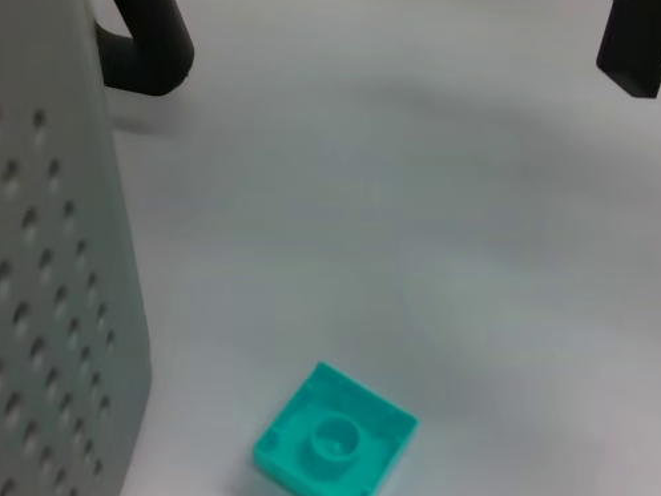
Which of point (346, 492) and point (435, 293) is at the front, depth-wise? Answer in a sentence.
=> Point (346, 492) is nearer the lens.
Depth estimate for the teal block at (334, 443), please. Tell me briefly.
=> 20.9 centimetres.
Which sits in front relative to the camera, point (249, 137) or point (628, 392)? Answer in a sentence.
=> That would be point (628, 392).
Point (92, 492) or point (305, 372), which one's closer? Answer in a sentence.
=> Pretty sure it's point (92, 492).
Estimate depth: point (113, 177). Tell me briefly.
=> Looks like 15.4 centimetres.
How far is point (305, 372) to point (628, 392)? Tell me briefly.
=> Looks like 9.1 centimetres.
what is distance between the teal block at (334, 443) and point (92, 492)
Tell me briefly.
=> approx 6.5 centimetres
